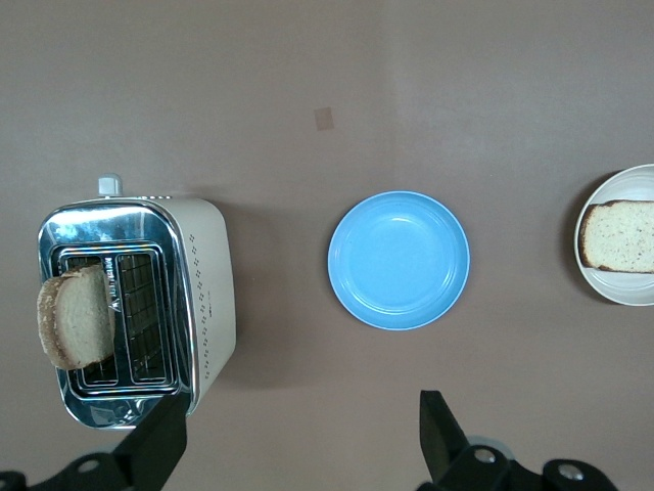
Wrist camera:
closer one? pixel (331, 373) / pixel (423, 425)
A) pixel (331, 373)
B) pixel (423, 425)
B)
From the camera, how far is pixel (55, 467)?
A) 30 centimeters
B) 64 centimeters
C) 21 centimeters
D) 44 centimeters
B)
Camera distance of pixel (634, 30)?
A) 53 centimeters
B) 33 centimeters
C) 20 centimeters
A)
i need the depth for pixel (203, 329)
A) 74 centimeters
B) 44 centimeters
C) 16 centimeters
D) 26 centimeters
B)
Give me the range from the camera to pixel (230, 210).
A) 105 centimeters
B) 17 centimeters
C) 57 centimeters
D) 32 centimeters
C)
